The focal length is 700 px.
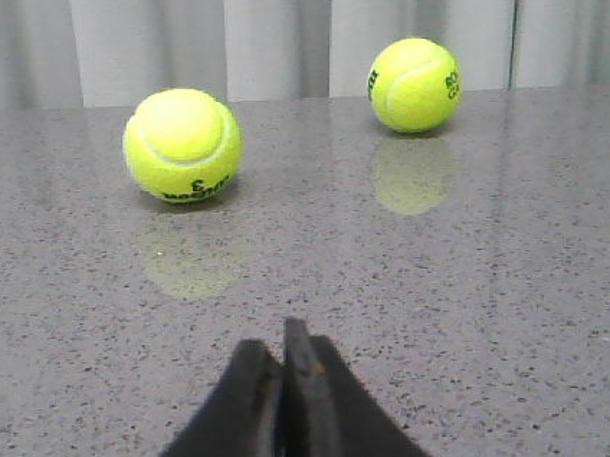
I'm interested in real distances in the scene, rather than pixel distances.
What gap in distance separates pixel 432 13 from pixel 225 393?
1.979 ft

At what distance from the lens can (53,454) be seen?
0.747ft

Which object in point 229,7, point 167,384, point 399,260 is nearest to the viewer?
point 167,384

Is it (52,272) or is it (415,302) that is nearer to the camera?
(415,302)

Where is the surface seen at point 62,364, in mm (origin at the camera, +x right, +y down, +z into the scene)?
(-95, 53, 275)

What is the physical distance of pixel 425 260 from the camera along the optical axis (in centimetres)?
34.2

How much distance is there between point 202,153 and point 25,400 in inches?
7.25

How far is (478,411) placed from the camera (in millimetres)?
238

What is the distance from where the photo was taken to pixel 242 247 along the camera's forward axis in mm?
367

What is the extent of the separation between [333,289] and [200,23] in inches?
16.11

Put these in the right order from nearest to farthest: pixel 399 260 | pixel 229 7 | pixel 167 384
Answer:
pixel 167 384 → pixel 399 260 → pixel 229 7

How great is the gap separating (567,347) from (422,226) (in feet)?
0.407

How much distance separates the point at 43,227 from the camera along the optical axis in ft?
1.333

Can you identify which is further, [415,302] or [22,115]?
[22,115]

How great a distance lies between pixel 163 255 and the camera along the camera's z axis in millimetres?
363

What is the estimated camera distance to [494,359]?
265mm

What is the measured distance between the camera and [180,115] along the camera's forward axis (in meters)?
0.402

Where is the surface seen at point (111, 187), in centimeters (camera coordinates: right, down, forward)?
(-12.8, -2.7, 46.4)

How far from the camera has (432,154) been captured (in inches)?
19.31

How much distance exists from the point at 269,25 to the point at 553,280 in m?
0.405

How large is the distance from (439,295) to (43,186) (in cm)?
29.4

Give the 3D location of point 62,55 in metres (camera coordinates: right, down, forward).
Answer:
(-0.229, -0.164, 0.660)

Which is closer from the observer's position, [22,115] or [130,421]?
[130,421]
